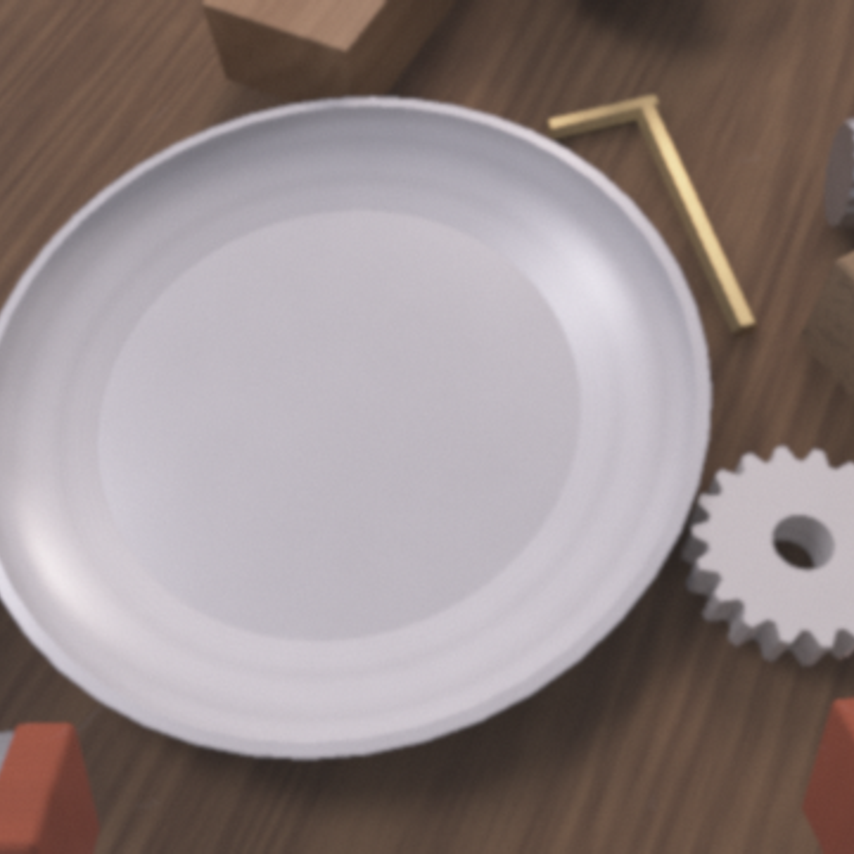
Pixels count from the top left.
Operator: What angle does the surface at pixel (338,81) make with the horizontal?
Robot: 90 degrees
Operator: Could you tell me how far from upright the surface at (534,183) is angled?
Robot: 57 degrees
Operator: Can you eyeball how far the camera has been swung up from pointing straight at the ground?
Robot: 28 degrees
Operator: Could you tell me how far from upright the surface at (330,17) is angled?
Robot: 90 degrees
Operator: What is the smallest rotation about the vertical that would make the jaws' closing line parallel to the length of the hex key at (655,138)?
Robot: 81 degrees
